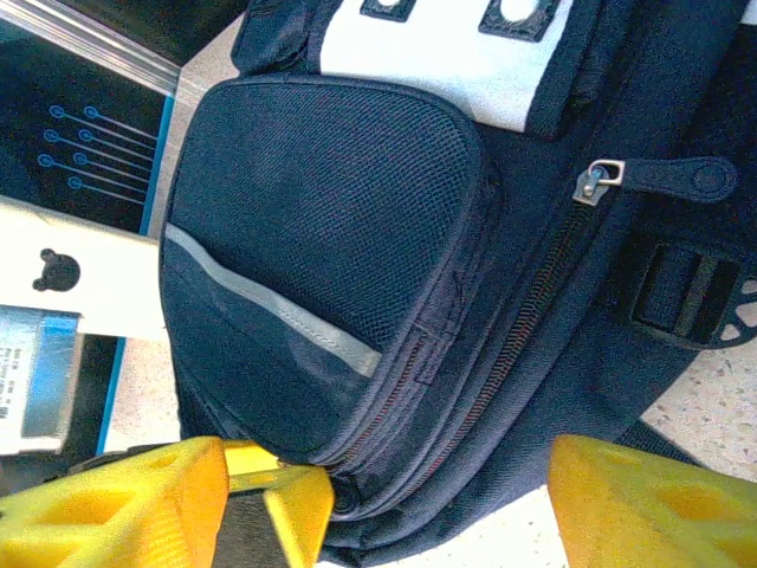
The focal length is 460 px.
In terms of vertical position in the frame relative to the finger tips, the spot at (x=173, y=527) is further down.
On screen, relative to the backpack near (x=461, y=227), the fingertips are lower.
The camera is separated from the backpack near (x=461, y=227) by 5.7 inches.
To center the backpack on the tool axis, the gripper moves 0.9 inches to the right and 1.0 inches up.
